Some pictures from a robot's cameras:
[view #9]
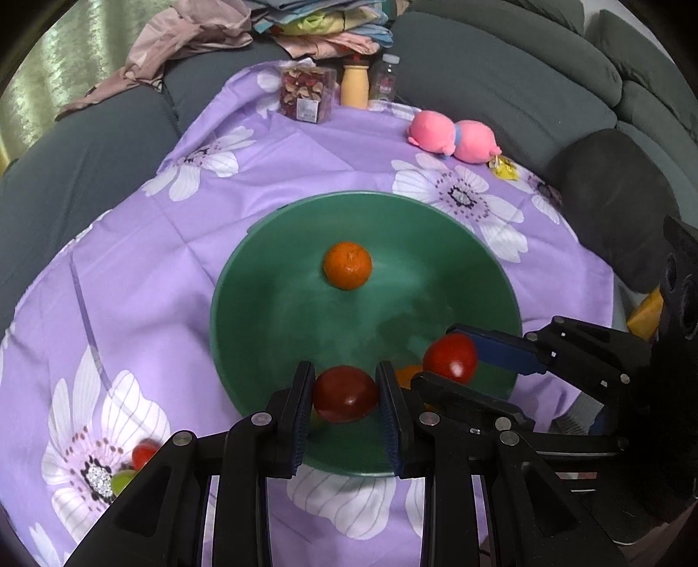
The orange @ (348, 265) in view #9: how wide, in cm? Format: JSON {"answer_cm": 4.4}
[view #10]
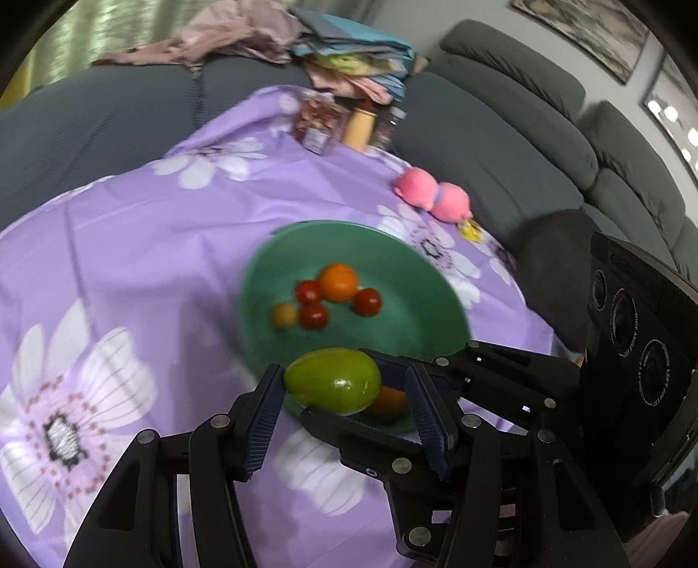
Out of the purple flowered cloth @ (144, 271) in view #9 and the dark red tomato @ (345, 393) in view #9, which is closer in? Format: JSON {"answer": "dark red tomato"}
